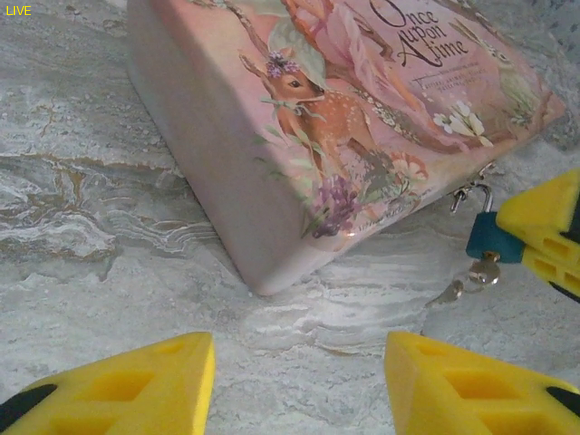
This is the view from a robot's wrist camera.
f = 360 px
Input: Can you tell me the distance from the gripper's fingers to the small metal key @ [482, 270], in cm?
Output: 12.4 centimetres
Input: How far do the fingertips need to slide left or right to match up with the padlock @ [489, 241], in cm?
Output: 9.4 centimetres to the right
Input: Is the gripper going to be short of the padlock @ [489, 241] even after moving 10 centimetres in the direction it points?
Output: nope
